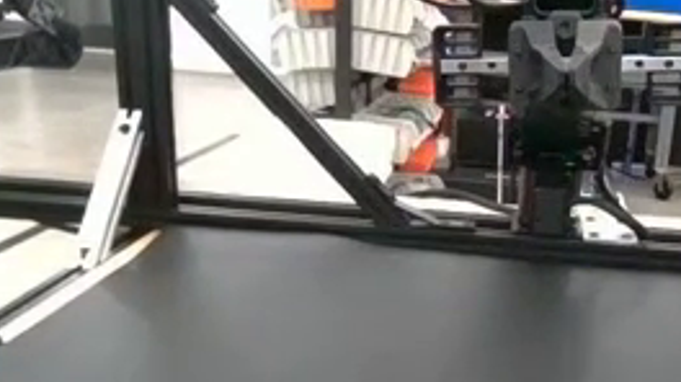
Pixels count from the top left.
### What is the depth value of the spot at column 367, row 99? Roughly is fine.
306 centimeters.

### Between the spot at column 666, row 233 and the spot at column 367, row 99, how far is it? Roughly is fine.
233 centimeters.

### What distance separates the spot at column 241, row 200 from the camera? Roughly is fine.
85 centimeters.

### Estimate depth: the spot at column 535, row 150. Roughly is fine.
73 centimeters.

